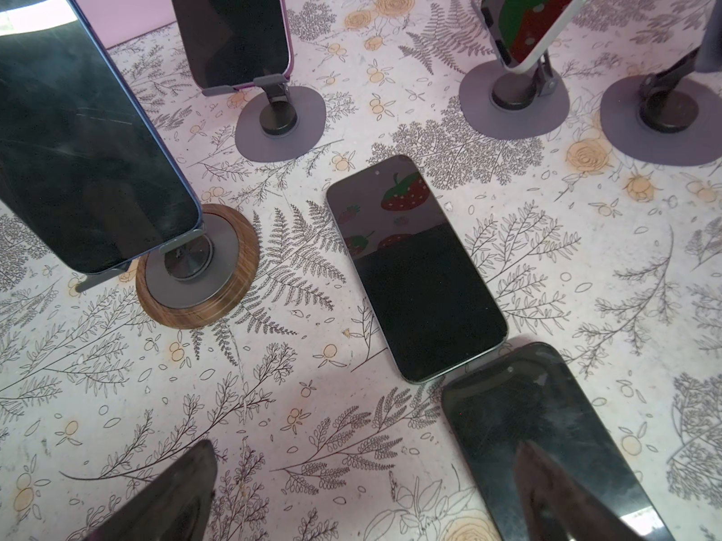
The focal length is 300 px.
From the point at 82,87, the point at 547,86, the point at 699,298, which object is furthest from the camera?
the point at 547,86

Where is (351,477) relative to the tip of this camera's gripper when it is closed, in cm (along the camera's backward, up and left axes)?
(-7.4, -5.4, 0.6)

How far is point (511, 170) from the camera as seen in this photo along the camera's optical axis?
8.91 inches

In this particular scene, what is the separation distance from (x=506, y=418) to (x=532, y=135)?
195mm

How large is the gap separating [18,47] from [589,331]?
0.294 m

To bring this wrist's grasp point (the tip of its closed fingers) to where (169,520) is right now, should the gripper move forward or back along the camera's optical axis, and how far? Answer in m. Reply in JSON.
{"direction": "back", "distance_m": 0.022}

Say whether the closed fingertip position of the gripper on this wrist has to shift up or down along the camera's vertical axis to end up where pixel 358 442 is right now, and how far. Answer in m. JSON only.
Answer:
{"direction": "down", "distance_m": 0.038}

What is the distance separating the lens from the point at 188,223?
0.165 m

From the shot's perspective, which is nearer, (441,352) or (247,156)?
(441,352)

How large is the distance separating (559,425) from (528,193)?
14.3cm

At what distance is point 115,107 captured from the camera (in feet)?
0.452

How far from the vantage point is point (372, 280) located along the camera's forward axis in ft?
0.655

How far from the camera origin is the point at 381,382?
18.3 cm

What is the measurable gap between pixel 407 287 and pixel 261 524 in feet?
0.495

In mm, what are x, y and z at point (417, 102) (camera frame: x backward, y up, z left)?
(-265, 134, -48)

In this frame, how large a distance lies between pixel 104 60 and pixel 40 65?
0.071ft

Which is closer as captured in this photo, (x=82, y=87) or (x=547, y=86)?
(x=82, y=87)

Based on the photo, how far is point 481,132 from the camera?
243 mm

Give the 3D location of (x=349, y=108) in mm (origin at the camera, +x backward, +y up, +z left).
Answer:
(-273, 133, 10)

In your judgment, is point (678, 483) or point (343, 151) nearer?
point (678, 483)

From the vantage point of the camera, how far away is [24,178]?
138 mm

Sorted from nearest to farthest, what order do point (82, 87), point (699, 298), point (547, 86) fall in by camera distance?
point (82, 87)
point (699, 298)
point (547, 86)

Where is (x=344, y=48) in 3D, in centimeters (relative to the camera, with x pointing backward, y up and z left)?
(-30.4, 20.0, 1.5)

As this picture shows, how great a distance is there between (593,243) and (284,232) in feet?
0.703

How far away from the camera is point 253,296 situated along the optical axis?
217 millimetres

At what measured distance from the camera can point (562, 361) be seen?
0.163 meters

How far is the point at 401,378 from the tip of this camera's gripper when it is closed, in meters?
0.093
